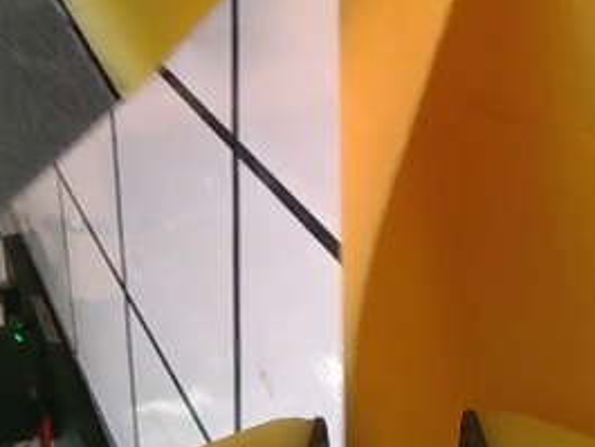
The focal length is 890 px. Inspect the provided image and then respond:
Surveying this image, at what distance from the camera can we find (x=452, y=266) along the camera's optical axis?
10.3 cm

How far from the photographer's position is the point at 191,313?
24.7 cm

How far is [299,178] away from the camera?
0.16 meters

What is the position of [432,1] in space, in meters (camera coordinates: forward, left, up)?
(0.097, -0.015, 0.025)

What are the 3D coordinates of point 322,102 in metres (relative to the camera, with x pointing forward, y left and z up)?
(0.147, -0.004, 0.020)

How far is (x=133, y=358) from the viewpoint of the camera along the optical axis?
12.87 inches

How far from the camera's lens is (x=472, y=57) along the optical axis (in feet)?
0.31

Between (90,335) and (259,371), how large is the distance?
0.21 meters

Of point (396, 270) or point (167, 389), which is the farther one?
point (167, 389)

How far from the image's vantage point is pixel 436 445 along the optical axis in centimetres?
10.5

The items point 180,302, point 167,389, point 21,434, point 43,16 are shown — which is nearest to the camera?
point 43,16

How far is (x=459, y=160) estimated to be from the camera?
10.0 cm

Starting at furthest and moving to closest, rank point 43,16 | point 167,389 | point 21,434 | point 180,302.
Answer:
1. point 21,434
2. point 167,389
3. point 180,302
4. point 43,16

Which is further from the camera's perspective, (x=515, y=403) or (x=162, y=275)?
(x=162, y=275)

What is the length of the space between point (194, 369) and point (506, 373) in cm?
16.6

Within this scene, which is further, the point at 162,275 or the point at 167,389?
the point at 167,389

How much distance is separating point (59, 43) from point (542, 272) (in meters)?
0.06

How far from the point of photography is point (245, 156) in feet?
0.61

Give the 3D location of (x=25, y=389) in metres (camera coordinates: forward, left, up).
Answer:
(0.470, 0.136, -0.083)

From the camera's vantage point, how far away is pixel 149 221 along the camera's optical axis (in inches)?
10.52

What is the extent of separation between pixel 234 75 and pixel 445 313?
92 millimetres

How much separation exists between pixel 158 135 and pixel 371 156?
5.49 inches

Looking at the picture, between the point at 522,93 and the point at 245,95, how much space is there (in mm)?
94
